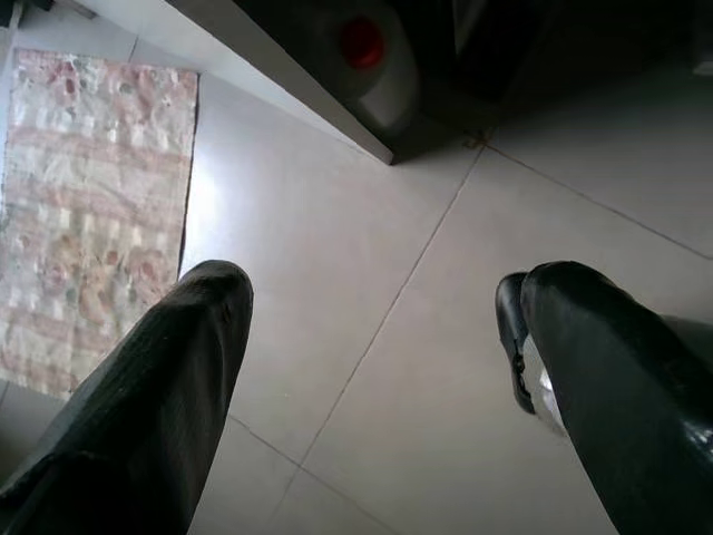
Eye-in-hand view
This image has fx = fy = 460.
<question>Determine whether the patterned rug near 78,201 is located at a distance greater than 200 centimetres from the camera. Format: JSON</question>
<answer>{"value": false}</answer>
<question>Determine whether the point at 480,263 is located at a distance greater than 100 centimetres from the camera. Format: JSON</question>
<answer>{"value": false}</answer>
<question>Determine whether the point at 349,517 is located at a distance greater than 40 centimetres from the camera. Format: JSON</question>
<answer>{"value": true}</answer>
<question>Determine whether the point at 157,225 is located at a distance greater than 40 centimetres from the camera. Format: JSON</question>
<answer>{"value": true}</answer>
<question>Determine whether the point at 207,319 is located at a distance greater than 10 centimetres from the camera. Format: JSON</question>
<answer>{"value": false}</answer>
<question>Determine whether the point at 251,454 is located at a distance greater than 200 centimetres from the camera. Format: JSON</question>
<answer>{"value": false}</answer>
